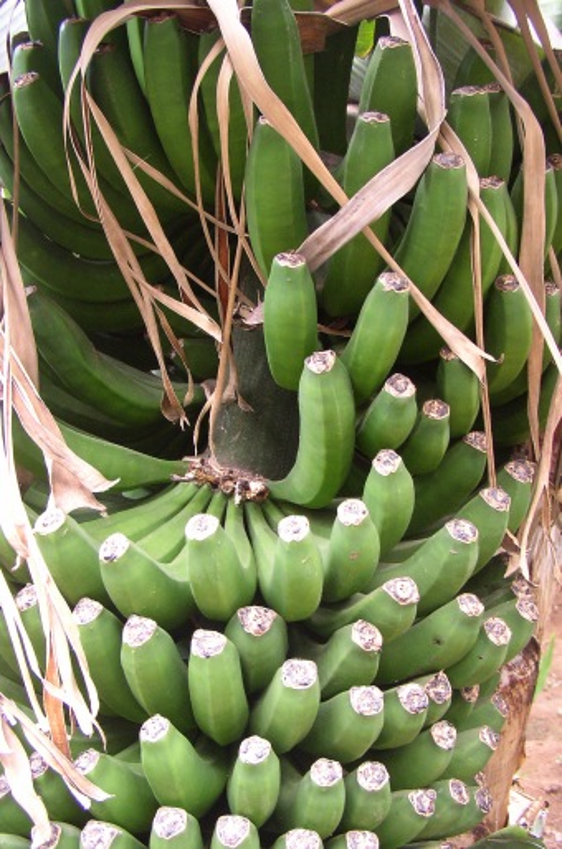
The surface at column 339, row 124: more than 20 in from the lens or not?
yes
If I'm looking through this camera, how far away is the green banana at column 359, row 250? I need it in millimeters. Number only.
1042
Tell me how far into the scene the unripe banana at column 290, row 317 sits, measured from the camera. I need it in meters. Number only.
1.010
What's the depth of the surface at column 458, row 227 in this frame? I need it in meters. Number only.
1.013
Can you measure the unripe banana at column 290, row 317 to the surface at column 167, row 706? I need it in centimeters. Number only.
26.1
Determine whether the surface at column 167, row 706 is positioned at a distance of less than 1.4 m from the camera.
yes
